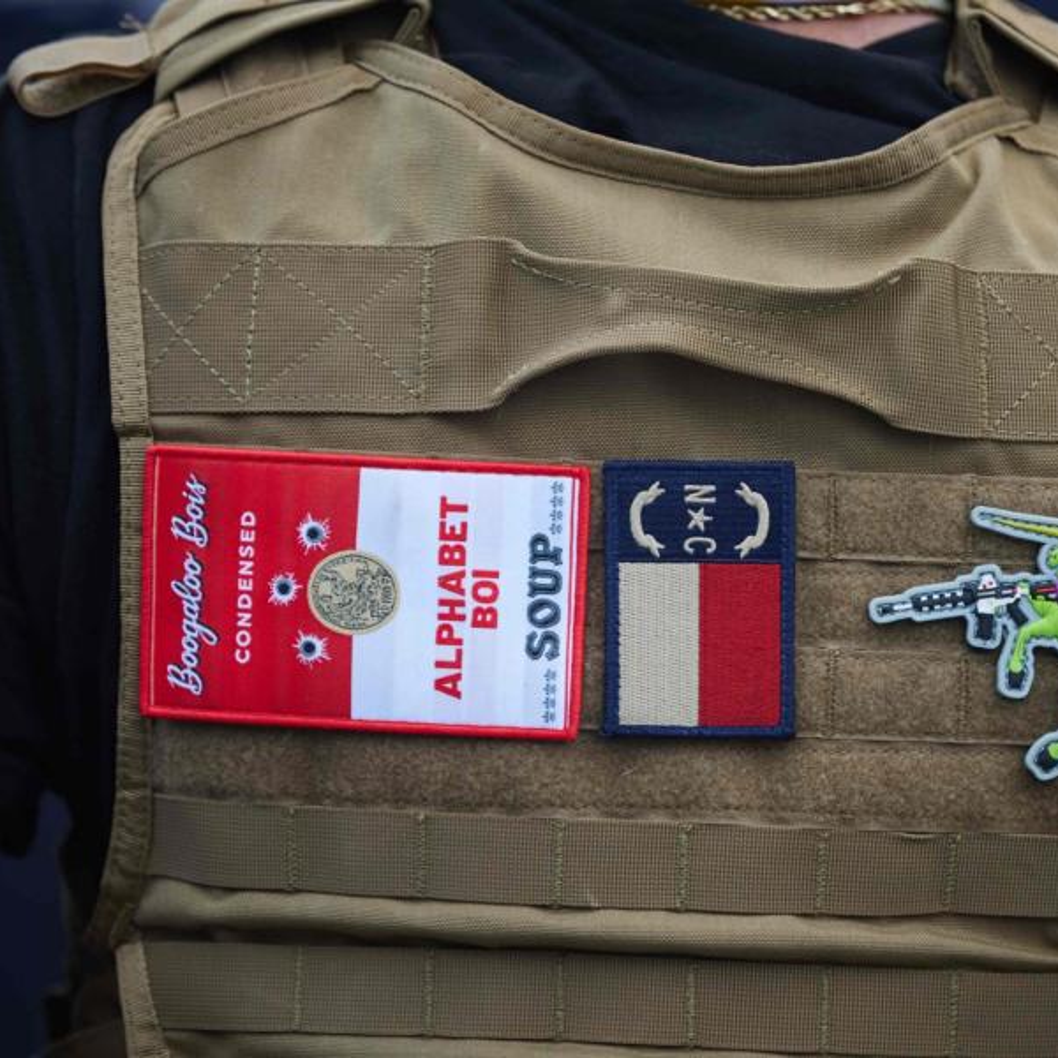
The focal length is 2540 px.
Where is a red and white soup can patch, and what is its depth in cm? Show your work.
Pixel: (364, 593)
Opposite edges: (145, 579), (582, 603)
Span in pixels = √((582 − 145)² + (603 − 579)²) = 438 px
Physical span ≈ 11.6 cm
Depth = focal length × physical span ÷ span in pixels = 2540 × 11.6 ÷ 438 = 67.3 cm
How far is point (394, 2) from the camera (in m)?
0.727
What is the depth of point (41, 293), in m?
0.692
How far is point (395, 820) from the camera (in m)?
0.680
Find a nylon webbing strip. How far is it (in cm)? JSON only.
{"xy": [697, 318], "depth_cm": 68.5}
